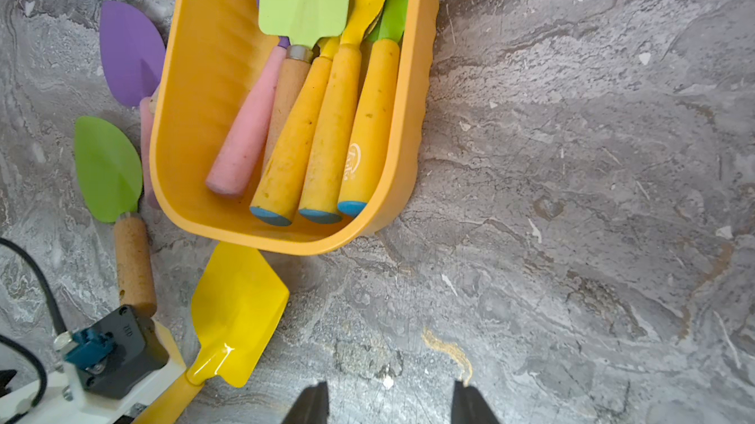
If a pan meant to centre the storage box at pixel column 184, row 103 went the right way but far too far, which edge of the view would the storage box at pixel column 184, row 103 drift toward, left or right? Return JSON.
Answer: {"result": "right"}
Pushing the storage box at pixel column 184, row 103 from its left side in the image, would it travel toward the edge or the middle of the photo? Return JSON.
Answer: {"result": "the middle"}
